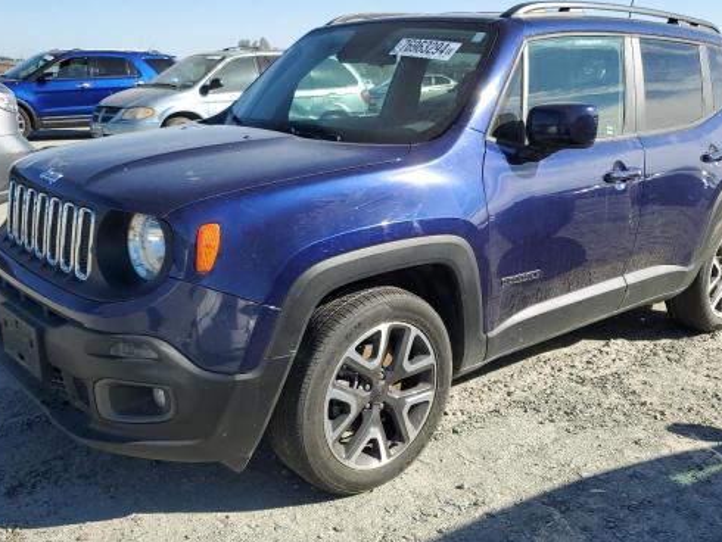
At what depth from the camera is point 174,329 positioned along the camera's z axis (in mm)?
2526

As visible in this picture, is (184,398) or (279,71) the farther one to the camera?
(279,71)

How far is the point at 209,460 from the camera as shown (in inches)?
107

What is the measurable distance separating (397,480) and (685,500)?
1109 mm

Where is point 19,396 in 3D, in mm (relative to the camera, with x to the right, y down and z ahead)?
(-1609, 593, 3767)

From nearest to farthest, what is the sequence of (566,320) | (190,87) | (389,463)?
1. (389,463)
2. (566,320)
3. (190,87)

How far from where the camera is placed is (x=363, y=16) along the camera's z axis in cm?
438

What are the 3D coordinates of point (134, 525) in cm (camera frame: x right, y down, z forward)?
(-81, 91, 288)

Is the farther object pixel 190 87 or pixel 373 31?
pixel 190 87

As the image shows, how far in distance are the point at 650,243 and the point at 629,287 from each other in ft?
0.86

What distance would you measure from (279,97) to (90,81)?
41.4 ft

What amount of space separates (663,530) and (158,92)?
982cm

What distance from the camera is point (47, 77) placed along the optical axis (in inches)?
594

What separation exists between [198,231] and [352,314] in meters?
0.64

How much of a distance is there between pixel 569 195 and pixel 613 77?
822 millimetres

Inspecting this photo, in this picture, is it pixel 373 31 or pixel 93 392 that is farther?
pixel 373 31

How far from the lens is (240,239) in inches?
102

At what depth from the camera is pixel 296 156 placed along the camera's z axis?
3.04m

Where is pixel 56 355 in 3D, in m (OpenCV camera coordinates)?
(-1.04, 0.29, 2.72)

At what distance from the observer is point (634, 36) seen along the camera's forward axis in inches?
162

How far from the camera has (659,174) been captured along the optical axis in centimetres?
406

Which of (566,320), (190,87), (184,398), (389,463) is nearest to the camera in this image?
(184,398)

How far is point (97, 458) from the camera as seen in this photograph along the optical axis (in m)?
3.29
